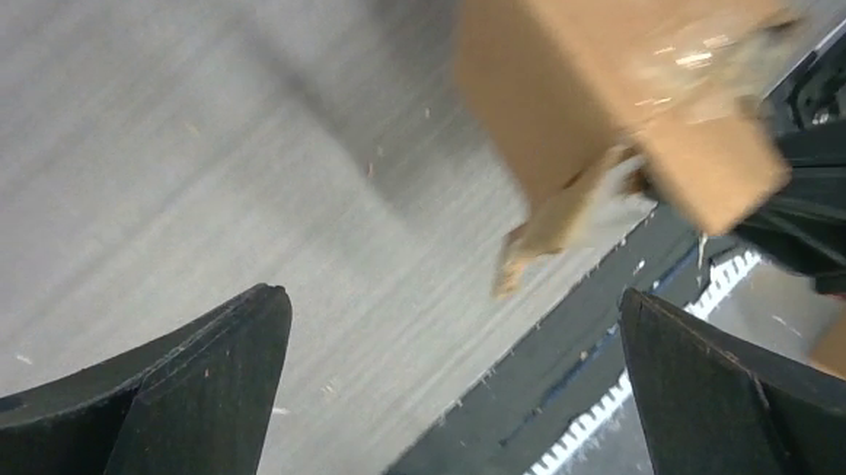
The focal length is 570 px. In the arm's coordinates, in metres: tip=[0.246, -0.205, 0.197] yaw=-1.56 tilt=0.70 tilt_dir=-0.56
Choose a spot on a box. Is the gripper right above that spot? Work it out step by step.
Box: at (619, 28)
Going straight down, the gripper lands at: (314, 167)
Gap right in the image ≈ 0.067 m
Gap up in the image ≈ 0.068 m
Image right, in the arm's axes = (cos(yaw), sin(yaw)) = (cos(-1.56), sin(-1.56)) = (0.011, -1.000)
Image up, in the arm's axes = (-sin(yaw), cos(yaw)) = (1.000, 0.011)
Move = gap right · image right + gap up · image up = 0.067 · (0.011, -1.000) + 0.068 · (1.000, 0.011) = (0.069, -0.066) m
Target = tip + move = (0.246, -0.205) + (0.069, -0.066) = (0.315, -0.271) m
Distance to move = √(0.069² + (-0.066)²) = 0.095 m
Lined up (within 0.02 m)? 0.095 ≥ 0.02, so no
